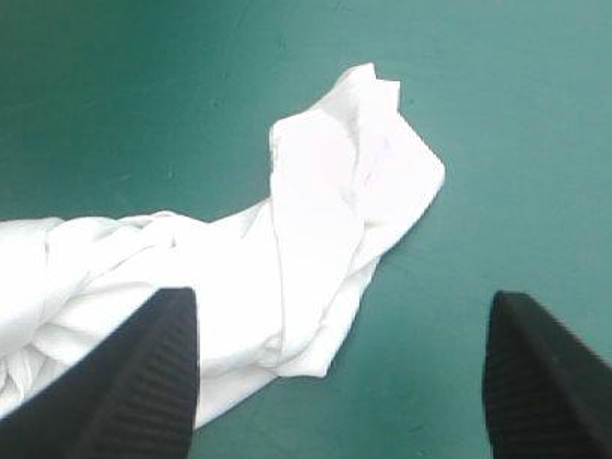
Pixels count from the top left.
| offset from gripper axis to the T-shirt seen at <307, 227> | 1.4 centimetres left and 8.0 centimetres down. |
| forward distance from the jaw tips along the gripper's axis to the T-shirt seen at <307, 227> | 19.9 centimetres. |
